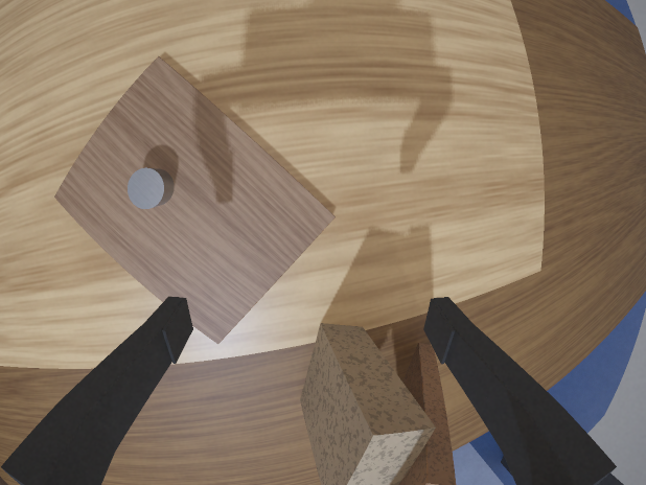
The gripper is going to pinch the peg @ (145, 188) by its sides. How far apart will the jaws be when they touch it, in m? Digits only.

0.024

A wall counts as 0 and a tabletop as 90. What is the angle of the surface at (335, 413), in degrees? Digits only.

0

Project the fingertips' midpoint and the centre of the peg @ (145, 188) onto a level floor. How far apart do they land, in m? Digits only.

0.098

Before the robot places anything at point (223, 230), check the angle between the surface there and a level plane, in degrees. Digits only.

0

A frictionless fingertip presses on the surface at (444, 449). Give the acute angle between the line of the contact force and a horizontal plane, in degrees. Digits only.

0

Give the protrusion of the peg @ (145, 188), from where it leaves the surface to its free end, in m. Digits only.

0.021

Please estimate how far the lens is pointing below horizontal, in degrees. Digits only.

72

